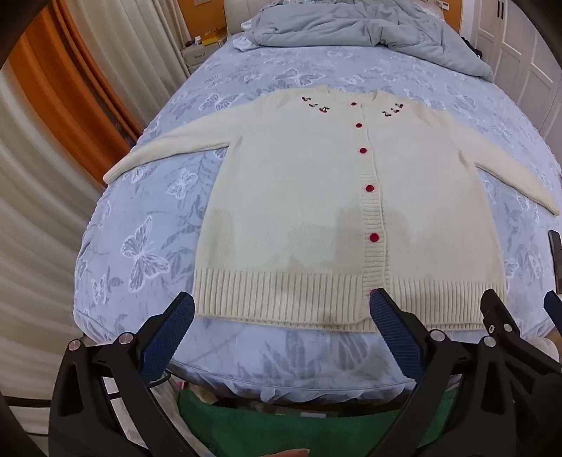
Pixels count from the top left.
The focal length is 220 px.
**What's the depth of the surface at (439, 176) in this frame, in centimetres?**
29.6

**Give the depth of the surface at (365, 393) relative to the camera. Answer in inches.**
8.1

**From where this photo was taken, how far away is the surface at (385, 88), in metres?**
0.466

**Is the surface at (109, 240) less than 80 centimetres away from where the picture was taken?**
Yep.

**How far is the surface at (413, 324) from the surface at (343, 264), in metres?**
0.186

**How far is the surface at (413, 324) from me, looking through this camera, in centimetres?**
7.2

